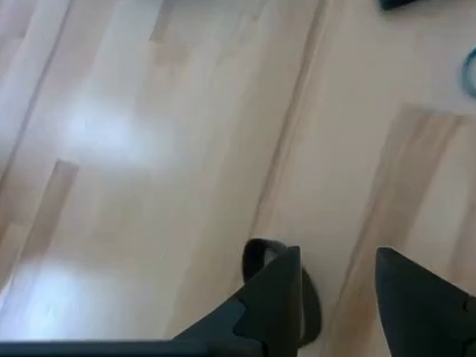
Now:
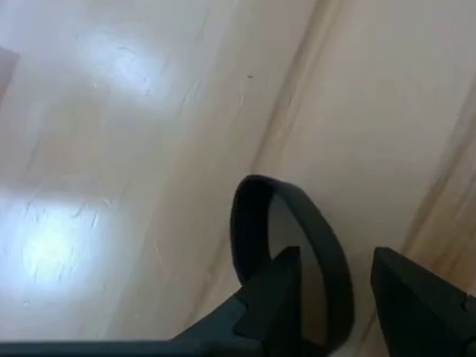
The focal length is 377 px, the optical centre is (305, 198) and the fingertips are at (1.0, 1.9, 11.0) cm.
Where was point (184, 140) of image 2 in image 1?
[204, 219]
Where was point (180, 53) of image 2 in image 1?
[198, 160]
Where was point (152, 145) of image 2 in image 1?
[181, 224]
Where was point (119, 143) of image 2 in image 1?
[157, 225]
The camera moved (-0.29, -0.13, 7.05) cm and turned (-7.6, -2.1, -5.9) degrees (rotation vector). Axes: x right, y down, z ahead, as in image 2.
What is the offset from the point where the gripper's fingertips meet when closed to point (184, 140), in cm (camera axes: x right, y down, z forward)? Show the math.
Match in image 1: (204, 219)
Lens distortion: small
Corrected for the turn = (204, 219) rotated by (7.6, 2.1, 5.9) degrees = (219, 159)
Shift in x = 219 - 184 = 35 px
Pixels from centre = 219 - 305 = -86 px
Depth = (focal length * move right - pixels from centre * move ahead) / shift = (377 * (-0.29) - (-86) * 7.05) / 35 = (-109.33 - (-606.3)) / 35 = 496.97 / 35 = 14.2 cm
Right of the camera = (x - centre x) * depth / focal length = (184 - 305) * 14.2 / 377 = -4.6 cm
Down from the camera = (y - centre y) * depth / focal length = (140 - 198) * 14.2 / 377 = -2.2 cm
From the fingertips = (right, down, depth) - fingertips = (-4.6, -2.2, 14.2) - (1.0, 1.9, 11.0) = (-5.6, -4.1, 3.2) cm
Between the fingers? no
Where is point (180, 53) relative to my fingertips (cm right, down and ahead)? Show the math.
Match in image 1: (198, 160)
Lens distortion: small
Corrected for the turn = (198, 160) rotated by (7.6, 2.1, 5.9) degrees = (217, 99)
Shift in y = 99 - 53 = 46 px
Pixels from centre = 99 - 198 = -99 px
Depth = (focal length * move down - pixels from centre * move ahead) / shift = (377 * (-0.13) - (-99) * 7.05) / 46 = (-49.01 - (-697.95)) / 46 = 648.94 / 46 = 14.1 cm
Right of the camera = (x - centre x) * depth / focal length = (180 - 305) * 14.1 / 377 = -4.7 cm
Down from the camera = (y - centre y) * depth / focal length = (53 - 198) * 14.1 / 377 = -5.4 cm
From the fingertips = (right, down, depth) - fingertips = (-4.7, -5.4, 14.1) - (1.0, 1.9, 11.0) = (-5.7, -7.3, 3.1) cm
Between the fingers? no
